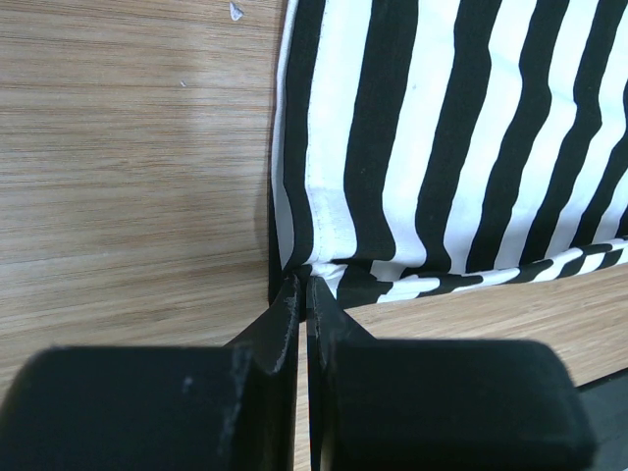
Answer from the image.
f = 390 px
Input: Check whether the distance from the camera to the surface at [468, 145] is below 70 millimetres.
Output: No.
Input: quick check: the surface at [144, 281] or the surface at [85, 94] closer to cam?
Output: The surface at [85, 94].
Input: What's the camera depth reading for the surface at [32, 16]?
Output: 100 millimetres.
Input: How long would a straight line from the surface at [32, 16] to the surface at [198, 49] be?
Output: 42 millimetres.
